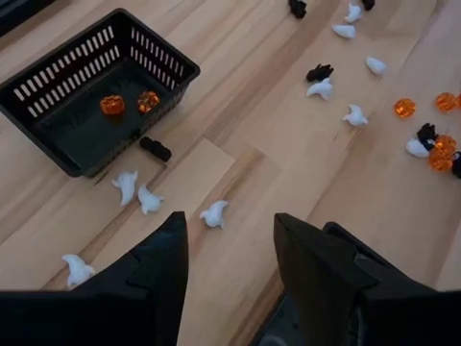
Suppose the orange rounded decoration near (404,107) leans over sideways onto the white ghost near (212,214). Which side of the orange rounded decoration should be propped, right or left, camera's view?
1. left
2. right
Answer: 1
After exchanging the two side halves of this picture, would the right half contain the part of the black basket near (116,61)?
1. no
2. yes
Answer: 2
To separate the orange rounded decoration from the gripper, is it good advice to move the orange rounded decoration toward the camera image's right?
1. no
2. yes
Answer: 2
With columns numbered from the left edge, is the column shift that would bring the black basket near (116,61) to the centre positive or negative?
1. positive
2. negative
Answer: 1
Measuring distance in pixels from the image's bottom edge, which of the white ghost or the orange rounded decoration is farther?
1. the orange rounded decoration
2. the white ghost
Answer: 1
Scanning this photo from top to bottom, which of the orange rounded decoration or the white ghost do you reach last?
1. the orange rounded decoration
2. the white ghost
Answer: 2
